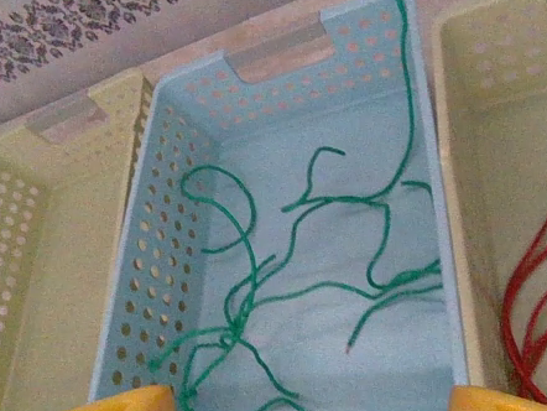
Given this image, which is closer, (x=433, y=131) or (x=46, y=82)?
(x=433, y=131)

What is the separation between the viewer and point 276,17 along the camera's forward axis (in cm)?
51.2

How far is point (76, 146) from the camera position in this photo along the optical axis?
49.7 cm

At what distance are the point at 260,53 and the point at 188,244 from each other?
0.504 ft

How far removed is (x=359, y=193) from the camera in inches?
13.89

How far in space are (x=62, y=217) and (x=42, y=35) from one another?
237mm

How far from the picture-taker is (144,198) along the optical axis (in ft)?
1.15

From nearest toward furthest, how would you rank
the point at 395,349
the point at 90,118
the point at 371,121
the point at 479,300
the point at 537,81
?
the point at 479,300
the point at 395,349
the point at 537,81
the point at 371,121
the point at 90,118

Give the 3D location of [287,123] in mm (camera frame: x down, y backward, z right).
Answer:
(-70, -420, 13)

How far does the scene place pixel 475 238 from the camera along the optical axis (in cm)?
24.6

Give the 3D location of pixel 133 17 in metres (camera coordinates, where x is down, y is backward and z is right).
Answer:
(-0.214, -0.576, -0.159)

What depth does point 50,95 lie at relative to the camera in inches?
27.13

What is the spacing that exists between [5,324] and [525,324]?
1.438 feet

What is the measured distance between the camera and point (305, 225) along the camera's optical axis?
14.30 inches

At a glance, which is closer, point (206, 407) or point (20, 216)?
point (206, 407)

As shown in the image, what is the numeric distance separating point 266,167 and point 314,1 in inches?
7.81

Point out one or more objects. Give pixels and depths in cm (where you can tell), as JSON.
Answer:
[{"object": "blue basket", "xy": [159, 259], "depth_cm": 35.0}, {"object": "green cables", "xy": [411, 115]}]

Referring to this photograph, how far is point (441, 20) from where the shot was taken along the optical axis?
0.939ft
